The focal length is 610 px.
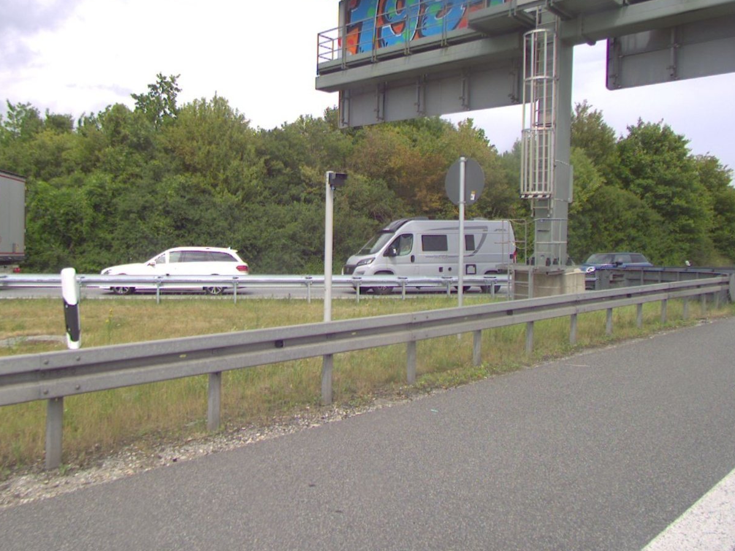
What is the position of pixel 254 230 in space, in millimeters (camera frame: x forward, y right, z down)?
(27143, -5153, -1962)

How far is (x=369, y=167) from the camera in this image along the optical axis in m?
33.6

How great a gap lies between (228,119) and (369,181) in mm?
8472

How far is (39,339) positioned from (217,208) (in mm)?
17262

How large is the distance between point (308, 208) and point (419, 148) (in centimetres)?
726

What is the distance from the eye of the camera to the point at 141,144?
94.5 feet

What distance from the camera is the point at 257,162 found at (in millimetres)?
28910

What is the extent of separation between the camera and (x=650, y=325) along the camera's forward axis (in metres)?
11.9

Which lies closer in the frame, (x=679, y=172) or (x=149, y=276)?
(x=149, y=276)

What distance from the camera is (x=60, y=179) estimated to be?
27.6m

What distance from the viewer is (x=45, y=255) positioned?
975 inches

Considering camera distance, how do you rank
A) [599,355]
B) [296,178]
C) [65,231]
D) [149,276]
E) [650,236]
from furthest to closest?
[650,236] → [296,178] → [65,231] → [149,276] → [599,355]

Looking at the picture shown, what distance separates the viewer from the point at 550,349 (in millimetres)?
9148

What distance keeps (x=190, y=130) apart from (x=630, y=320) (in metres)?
22.2

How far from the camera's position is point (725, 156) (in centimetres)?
4740

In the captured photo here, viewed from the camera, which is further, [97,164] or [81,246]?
[97,164]

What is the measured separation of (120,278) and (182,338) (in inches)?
250

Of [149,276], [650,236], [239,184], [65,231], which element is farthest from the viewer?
[650,236]

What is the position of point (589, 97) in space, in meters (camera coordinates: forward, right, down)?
(40.11, 13.61, -10.72)

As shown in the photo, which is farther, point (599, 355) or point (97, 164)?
point (97, 164)

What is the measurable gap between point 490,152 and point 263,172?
484 inches

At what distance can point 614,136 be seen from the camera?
39977 mm

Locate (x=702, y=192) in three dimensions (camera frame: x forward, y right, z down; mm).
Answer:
(39845, 19771, -4861)
